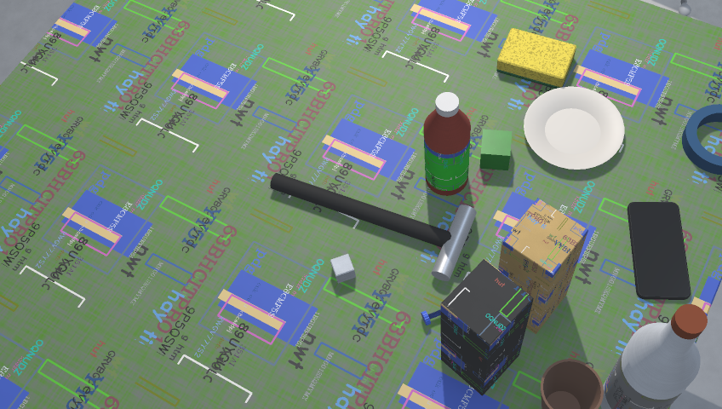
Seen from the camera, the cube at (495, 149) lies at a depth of 1.22 m.
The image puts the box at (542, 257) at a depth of 0.96 m.
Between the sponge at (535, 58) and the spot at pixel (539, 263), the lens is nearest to the spot at pixel (539, 263).
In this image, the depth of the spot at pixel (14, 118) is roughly 1.37 m.
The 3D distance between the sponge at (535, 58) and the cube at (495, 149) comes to 0.18 m.
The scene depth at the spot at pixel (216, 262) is 1.22 m.
